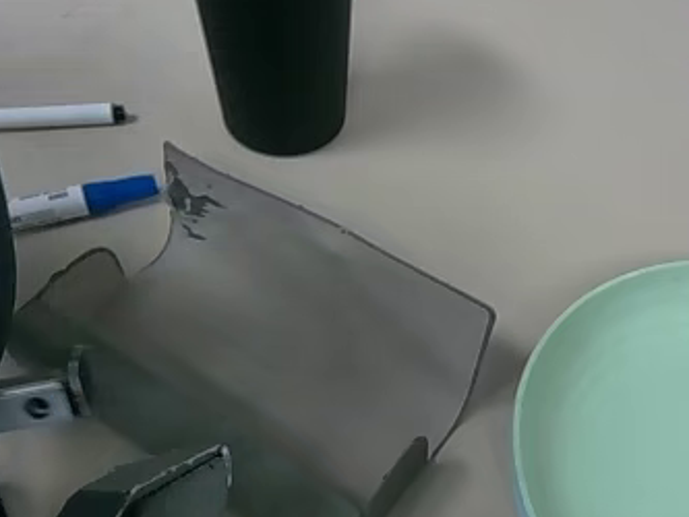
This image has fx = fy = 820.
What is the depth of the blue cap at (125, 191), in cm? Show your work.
Real span ≈ 3.0 cm
Edge pixels: (85, 199), (158, 185)
Span in the image = sqrt((158 - 85)^2 + (199 - 185)^2) = 74 px
Depth = focal length * real span / span in the image = 820 * 3.0 / 74 = 33.2 cm
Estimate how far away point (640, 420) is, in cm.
29.0
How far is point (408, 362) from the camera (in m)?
0.297
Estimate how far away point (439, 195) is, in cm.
35.3
